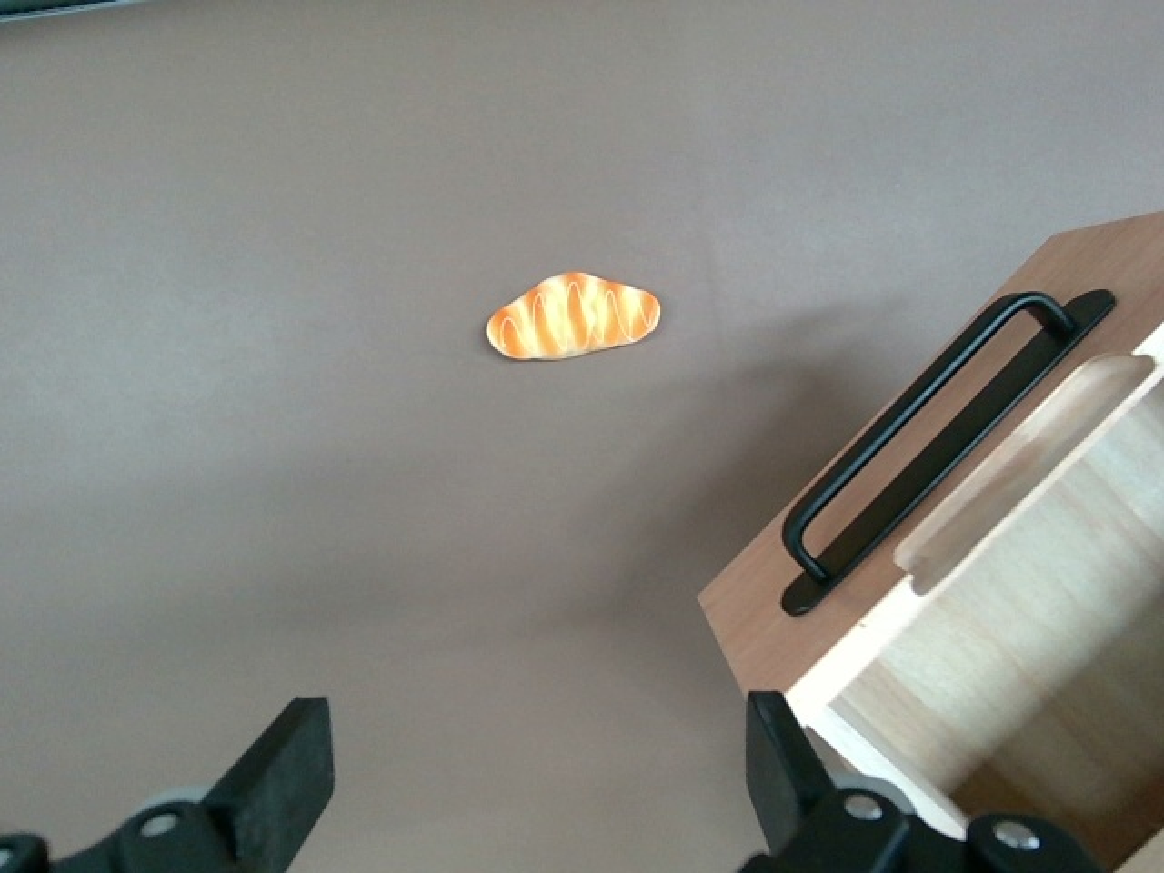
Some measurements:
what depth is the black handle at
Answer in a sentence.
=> The camera sees the black handle at a depth of 12.5 in.
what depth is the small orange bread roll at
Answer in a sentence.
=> The camera sees the small orange bread roll at a depth of 21.7 in.
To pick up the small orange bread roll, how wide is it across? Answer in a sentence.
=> In reality, the small orange bread roll is 2.4 in wide.
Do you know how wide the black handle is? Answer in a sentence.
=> To grasp the black handle, the gripper must open about 1.5 in.
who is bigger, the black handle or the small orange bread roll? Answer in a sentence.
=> By real-world size, the winner out of the black handle and the small orange bread roll is the black handle.
